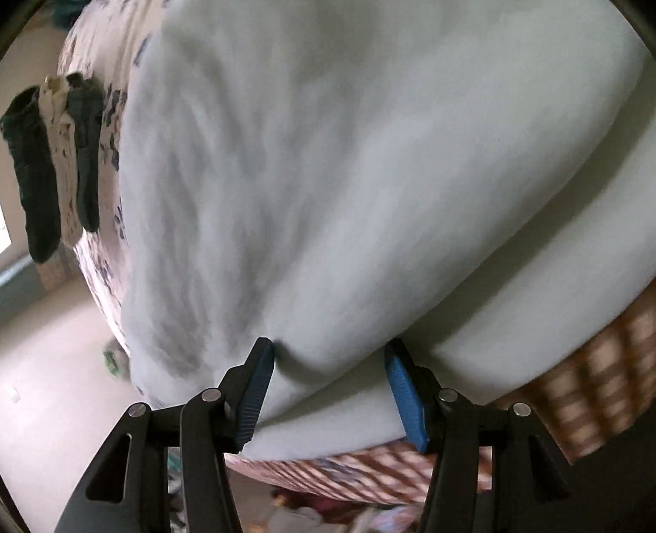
Of the spot at pixel (370, 199) and the spot at pixel (262, 204), which lies nearer to the camera? Answer: The spot at pixel (370, 199)
quick check: the spot at pixel (262, 316) or the spot at pixel (274, 194) closer to cam? Answer: The spot at pixel (274, 194)
Please tell me the depth of the spot at pixel (181, 111) as seen from the camera. Round it. Don't use digits. Answer: Four inches
